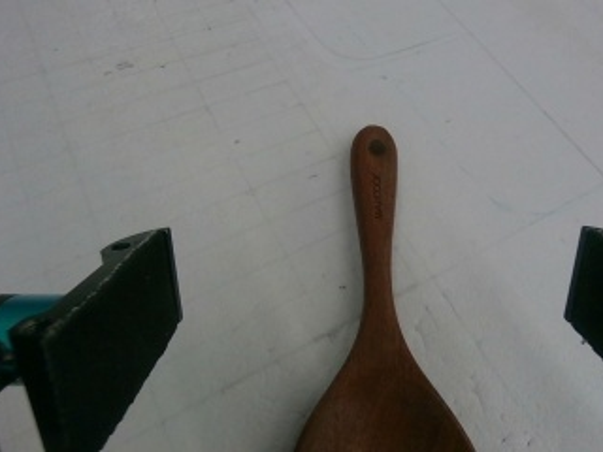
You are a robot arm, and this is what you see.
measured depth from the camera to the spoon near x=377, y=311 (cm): 16.6
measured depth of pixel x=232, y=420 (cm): 15.2
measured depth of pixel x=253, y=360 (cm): 16.2
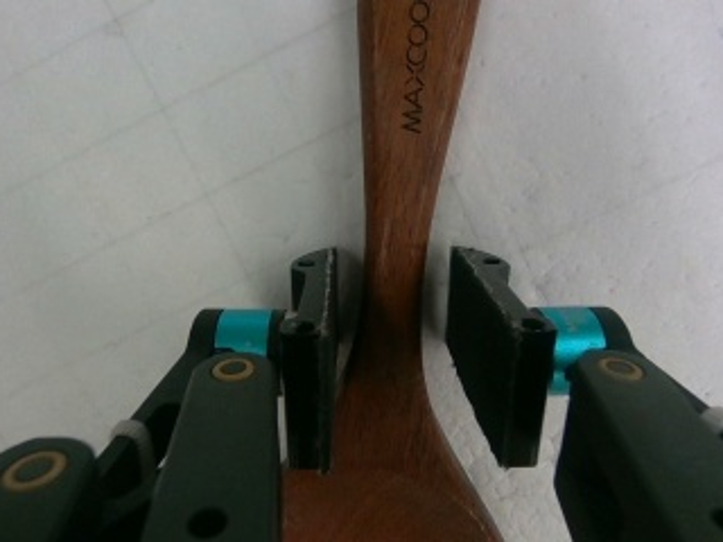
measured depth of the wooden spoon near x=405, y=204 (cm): 8.5
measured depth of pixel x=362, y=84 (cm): 8.3
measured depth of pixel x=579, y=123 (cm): 10.1
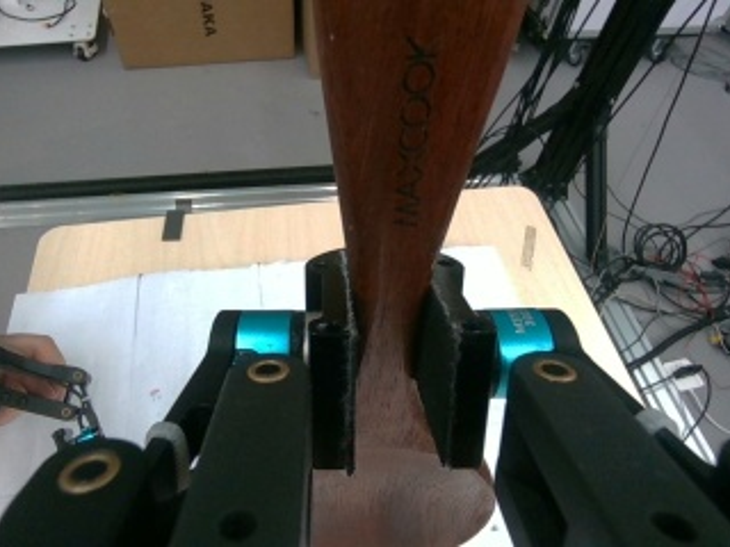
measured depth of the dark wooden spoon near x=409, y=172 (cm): 6.8
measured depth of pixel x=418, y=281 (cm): 8.7
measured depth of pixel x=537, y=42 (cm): 202.4
